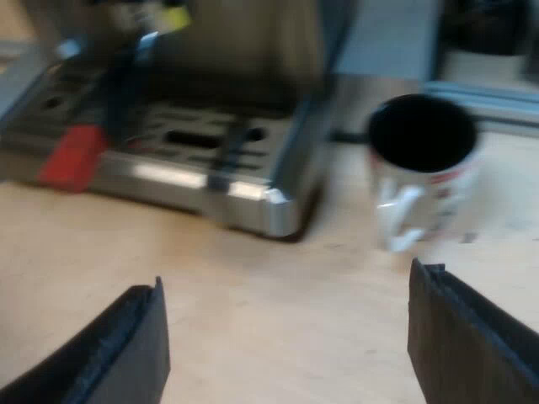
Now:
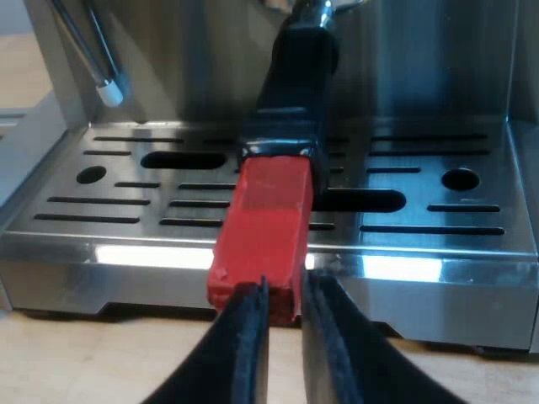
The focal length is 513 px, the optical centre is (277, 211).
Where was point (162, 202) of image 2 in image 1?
hidden
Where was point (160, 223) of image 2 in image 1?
hidden
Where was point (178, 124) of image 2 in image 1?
hidden
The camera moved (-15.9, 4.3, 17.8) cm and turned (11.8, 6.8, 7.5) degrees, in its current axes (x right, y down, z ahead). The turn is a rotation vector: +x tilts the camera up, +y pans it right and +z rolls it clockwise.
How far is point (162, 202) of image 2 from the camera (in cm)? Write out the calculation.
In image 1: hidden, so can't triangulate
Depth by eye ≈ 30.4 cm
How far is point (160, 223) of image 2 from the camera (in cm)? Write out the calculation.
In image 1: hidden, so can't triangulate
Depth by eye ≈ 29.1 cm
